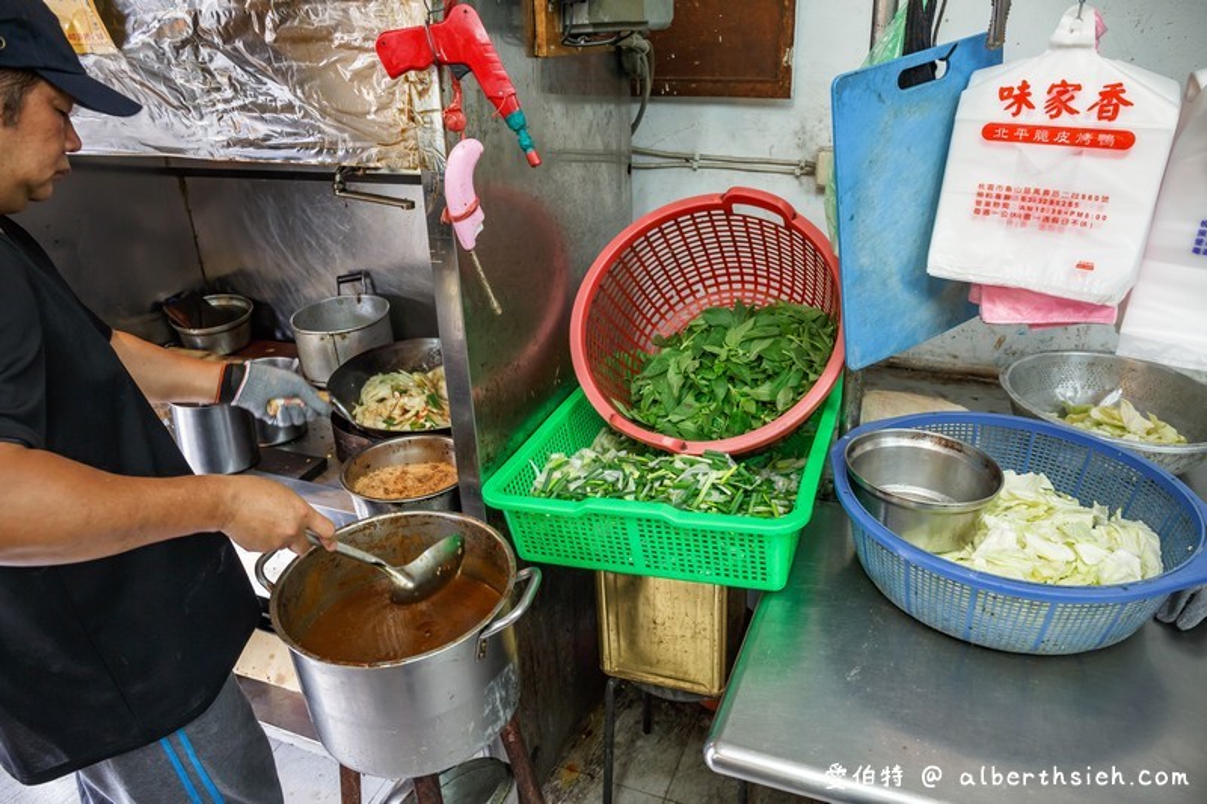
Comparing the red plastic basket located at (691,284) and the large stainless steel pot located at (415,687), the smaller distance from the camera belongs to the large stainless steel pot.
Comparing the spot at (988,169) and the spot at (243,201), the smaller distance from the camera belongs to the spot at (988,169).
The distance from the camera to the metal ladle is 1.34 m.
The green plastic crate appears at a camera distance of 1.34 m.
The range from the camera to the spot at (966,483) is 1.38 m.
